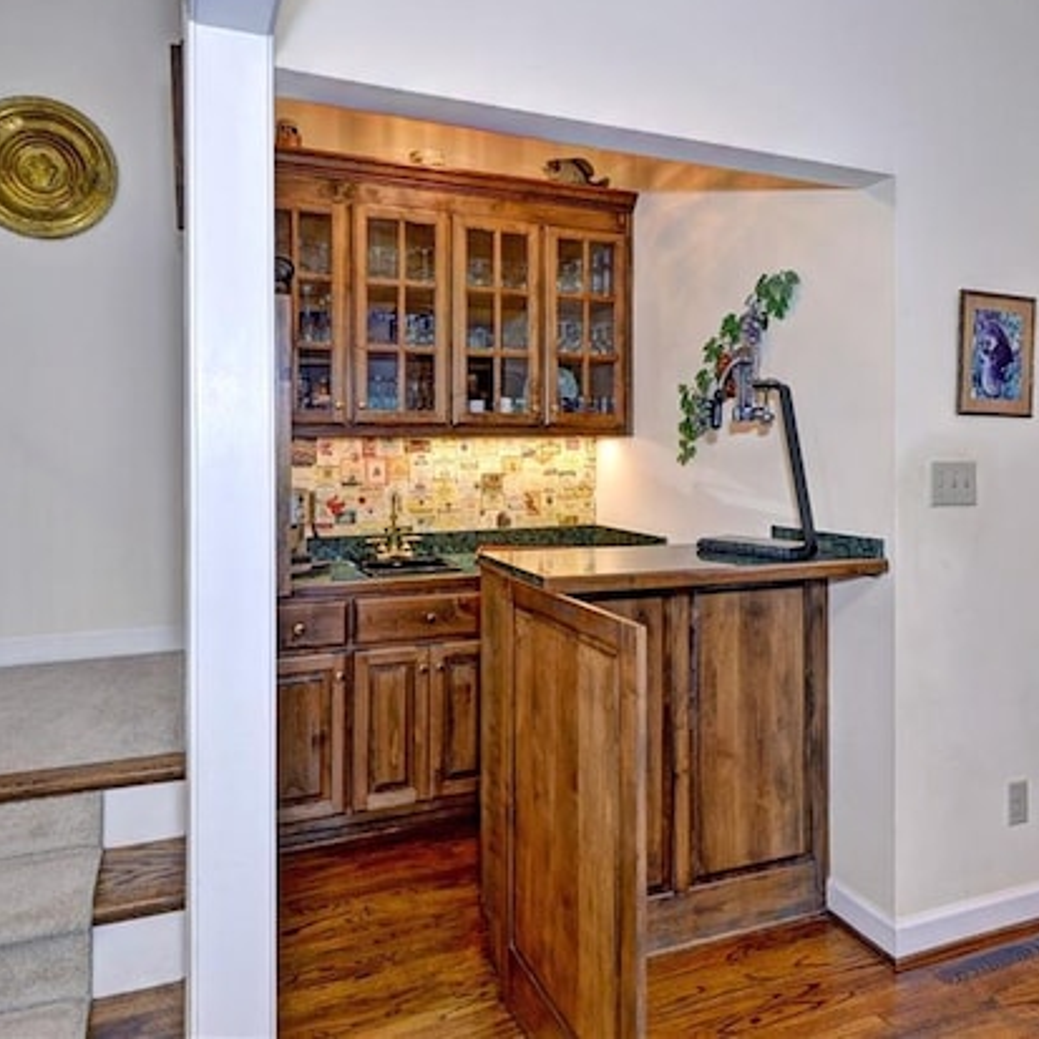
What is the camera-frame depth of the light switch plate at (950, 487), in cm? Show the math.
Edges: (929, 484), (977, 485)
Actual size across the line of sight ≈ 13.5 cm
Size in pixels = √((977 - 929)² + (485 - 484)²) = 48 px
Focal length ≈ 810 px
Distance from the camera = focal length × actual size / size in pixels = 810 × 13.5 / 48 = 227.8 cm
